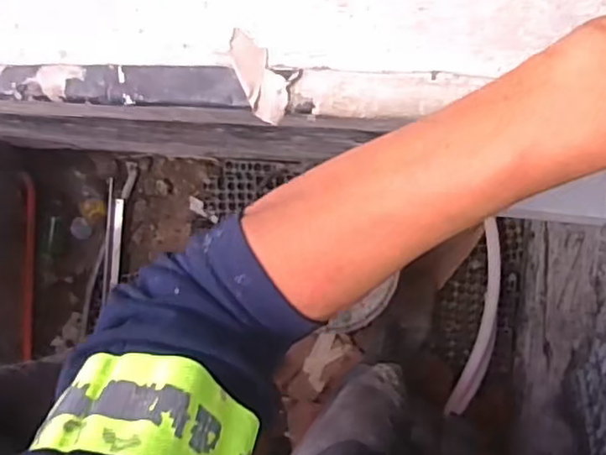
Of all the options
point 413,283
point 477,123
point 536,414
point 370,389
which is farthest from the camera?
point 413,283

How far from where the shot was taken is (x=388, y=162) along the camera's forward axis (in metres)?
0.285

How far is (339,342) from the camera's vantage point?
1473 mm

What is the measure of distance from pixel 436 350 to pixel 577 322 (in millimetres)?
541

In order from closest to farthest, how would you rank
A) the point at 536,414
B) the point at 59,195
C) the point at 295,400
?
the point at 536,414 < the point at 295,400 < the point at 59,195

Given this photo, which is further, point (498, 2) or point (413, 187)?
point (498, 2)

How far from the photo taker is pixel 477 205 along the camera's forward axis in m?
0.275

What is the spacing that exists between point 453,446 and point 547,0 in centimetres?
128.5

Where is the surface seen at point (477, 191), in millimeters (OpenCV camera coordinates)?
(75, -15, 271)

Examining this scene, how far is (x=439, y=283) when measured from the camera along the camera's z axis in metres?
1.446

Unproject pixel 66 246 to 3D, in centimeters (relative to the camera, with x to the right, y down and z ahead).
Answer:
(-62.1, 5.0, 165.5)

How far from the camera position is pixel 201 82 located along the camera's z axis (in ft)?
1.288

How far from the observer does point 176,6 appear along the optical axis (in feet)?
1.296

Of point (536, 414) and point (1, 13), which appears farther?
point (536, 414)

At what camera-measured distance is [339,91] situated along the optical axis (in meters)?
0.380

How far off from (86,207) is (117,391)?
1399 mm

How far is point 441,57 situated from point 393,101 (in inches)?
1.47

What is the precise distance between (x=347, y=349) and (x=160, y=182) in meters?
0.633

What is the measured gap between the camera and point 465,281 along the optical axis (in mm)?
1465

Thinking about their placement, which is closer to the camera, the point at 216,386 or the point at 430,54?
the point at 216,386

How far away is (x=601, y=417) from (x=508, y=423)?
63.7 cm

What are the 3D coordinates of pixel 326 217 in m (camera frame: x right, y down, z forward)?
(0.011, -0.005, 0.290)

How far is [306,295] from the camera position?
0.981ft
